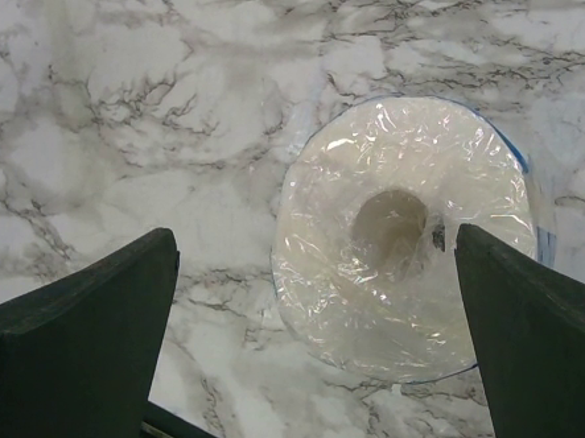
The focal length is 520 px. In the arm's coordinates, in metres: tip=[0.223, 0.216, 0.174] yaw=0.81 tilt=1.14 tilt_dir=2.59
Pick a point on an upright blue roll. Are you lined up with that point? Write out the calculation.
Upright blue roll: at (404, 234)
Where the gripper would land if it went straight down: (378, 251)
Error right in the image ~ 0.011 m
Error up in the image ~ 0.006 m
Image right, in the arm's axes = (cos(yaw), sin(yaw)) = (cos(0.81), sin(0.81)) = (0.689, 0.724)
Image up, in the arm's axes = (-sin(yaw), cos(yaw)) = (-0.724, 0.689)
Move = error right * image right + error up * image up = 0.011 * (0.689, 0.724) + 0.006 * (-0.724, 0.689) = (0.003, 0.012) m
New position = tip + move = (0.223, 0.216) + (0.003, 0.012) = (0.226, 0.228) m
Distance to move = sqrt(0.003**2 + 0.012**2) = 0.012 m
Lined up (within 0.02 m)? 0.012 < 0.02, so yes
